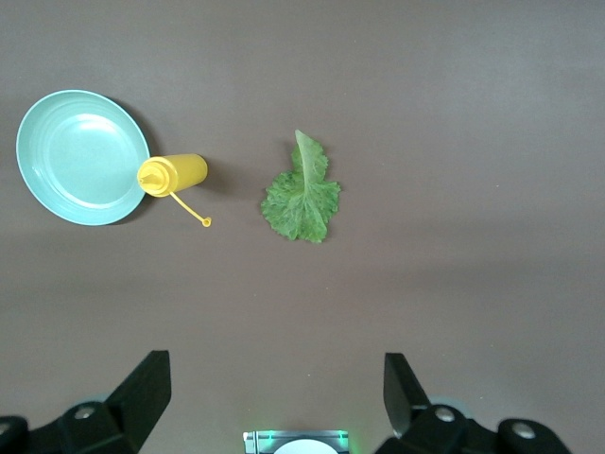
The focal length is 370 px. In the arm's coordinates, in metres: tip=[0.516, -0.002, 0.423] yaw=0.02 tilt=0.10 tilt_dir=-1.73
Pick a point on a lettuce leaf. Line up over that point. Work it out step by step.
Lettuce leaf: pixel (302, 197)
Spot straight below the gripper: (299, 210)
Gap right in the image ≈ 0.004 m
Gap up in the image ≈ 0.021 m
Image right, in the arm's axes = (cos(yaw), sin(yaw)) = (cos(0.02), sin(0.02)) = (1.000, 0.020)
Image up, in the arm's axes = (-sin(yaw), cos(yaw)) = (-0.020, 1.000)
Move = gap right * image right + gap up * image up = 0.004 * (1.000, 0.020) + 0.021 * (-0.020, 1.000) = (0.004, 0.021) m
New position = tip + move = (0.516, -0.002) + (0.004, 0.021) = (0.520, 0.019) m
Distance to move = sqrt(0.004^2 + 0.021^2) = 0.021 m
Lined up before the move (within 0.02 m)? 0.021 >= 0.02, so no
